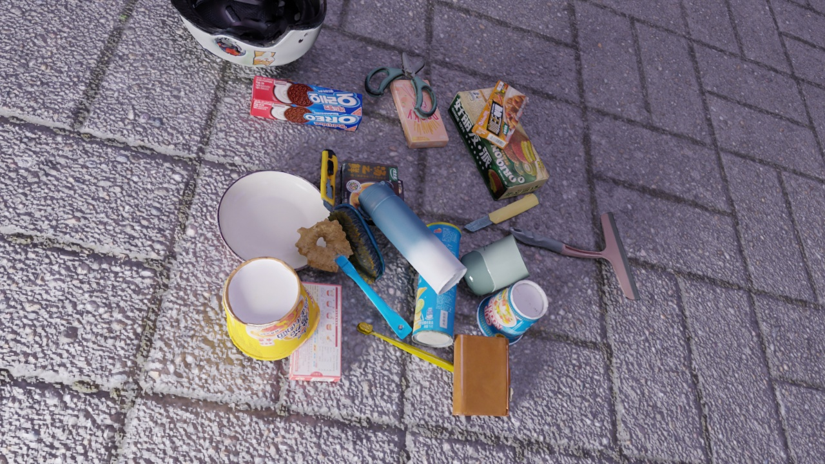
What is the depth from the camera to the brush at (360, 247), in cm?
100.8
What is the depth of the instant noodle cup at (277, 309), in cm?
87.4
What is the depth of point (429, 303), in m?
0.993
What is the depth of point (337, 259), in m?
0.942
